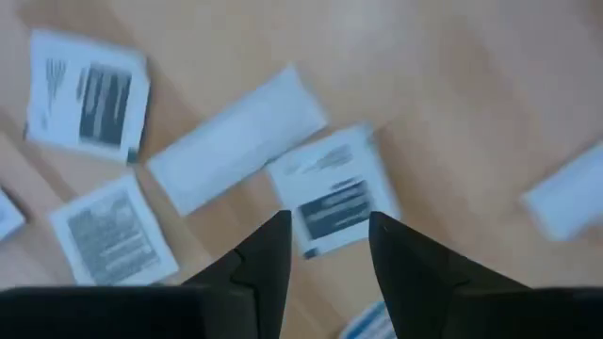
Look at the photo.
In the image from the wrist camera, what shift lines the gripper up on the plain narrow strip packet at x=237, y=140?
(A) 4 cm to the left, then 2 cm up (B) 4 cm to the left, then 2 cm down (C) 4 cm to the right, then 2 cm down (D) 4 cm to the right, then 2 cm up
A
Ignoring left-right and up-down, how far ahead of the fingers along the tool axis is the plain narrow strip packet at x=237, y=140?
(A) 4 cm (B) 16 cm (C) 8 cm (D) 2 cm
A
